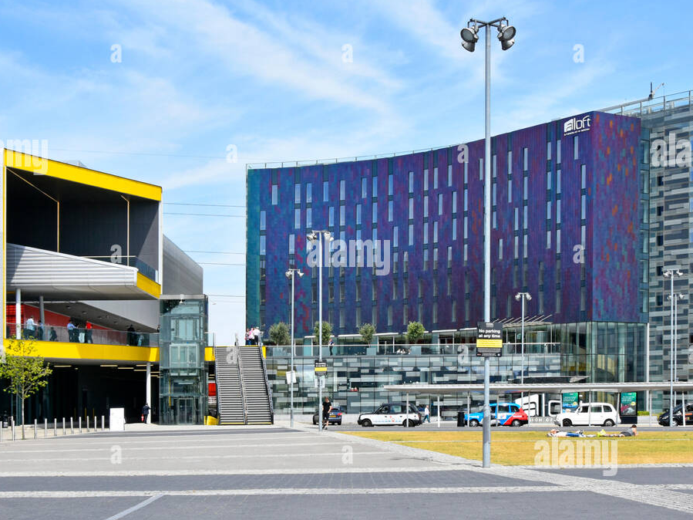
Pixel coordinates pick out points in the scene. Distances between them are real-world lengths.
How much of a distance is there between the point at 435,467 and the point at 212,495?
26.1ft

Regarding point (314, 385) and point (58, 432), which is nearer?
point (58, 432)

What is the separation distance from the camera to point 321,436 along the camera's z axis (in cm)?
4275

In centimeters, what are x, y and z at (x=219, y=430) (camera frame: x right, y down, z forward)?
(-675, 902, 5191)

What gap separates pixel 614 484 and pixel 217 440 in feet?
75.2

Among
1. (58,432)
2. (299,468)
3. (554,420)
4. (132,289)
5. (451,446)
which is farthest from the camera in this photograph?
(554,420)

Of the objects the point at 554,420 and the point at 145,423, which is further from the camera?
the point at 554,420

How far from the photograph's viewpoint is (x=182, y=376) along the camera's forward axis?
61.0 metres

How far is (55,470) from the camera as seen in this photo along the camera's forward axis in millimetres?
23072

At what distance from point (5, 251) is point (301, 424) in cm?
2115

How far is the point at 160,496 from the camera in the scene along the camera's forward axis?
16.4 metres

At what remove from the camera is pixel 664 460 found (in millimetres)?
25519

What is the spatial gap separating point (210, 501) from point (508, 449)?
17.2 m

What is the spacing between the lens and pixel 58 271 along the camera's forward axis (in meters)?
58.0

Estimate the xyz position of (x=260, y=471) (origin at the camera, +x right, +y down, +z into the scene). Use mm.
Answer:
(-1933, 4761, 22052)

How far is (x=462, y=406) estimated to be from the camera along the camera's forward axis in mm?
79458

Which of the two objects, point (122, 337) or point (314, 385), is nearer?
point (122, 337)

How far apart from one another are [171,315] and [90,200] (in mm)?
12977

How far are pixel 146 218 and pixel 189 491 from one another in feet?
178

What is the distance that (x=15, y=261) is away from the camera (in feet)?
190

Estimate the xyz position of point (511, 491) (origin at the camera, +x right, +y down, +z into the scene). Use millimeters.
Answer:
(2868, 4013, 16955)

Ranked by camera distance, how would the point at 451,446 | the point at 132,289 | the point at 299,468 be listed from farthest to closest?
the point at 132,289
the point at 451,446
the point at 299,468

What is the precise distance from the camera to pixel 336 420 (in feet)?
225
